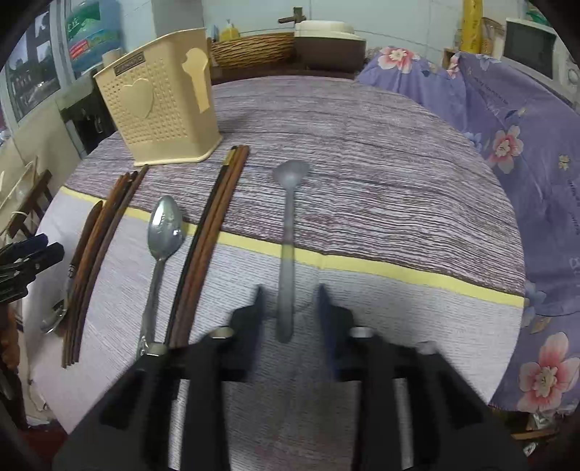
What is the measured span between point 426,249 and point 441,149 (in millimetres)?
188

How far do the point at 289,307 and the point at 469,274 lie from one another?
0.136 meters

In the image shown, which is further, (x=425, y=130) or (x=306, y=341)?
(x=425, y=130)

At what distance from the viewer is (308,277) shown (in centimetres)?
13.9

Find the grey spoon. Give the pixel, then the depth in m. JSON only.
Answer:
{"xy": [288, 236], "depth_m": 0.161}

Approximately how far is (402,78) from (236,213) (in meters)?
0.687

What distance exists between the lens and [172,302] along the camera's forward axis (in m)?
0.132

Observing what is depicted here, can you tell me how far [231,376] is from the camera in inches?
2.43

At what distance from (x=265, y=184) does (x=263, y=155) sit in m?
0.051

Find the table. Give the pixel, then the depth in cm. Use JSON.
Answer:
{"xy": [399, 163], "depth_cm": 21.3}

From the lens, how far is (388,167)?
8.24 inches

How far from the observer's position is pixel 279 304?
129 millimetres

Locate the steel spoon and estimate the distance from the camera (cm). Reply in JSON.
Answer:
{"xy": [163, 232], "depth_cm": 15.4}

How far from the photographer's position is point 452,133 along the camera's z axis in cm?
27.0

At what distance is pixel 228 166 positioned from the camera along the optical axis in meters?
0.216

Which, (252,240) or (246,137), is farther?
(246,137)

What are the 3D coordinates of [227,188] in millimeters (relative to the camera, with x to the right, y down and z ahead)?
(-58, -42, 195)

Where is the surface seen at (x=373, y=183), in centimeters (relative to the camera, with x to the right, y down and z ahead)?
(7.6, -4.6, 19.2)

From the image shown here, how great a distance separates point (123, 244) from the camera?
16.7 cm

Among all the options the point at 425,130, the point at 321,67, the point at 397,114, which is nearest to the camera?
the point at 425,130

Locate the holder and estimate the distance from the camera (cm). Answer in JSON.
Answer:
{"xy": [163, 112], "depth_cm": 18.7}
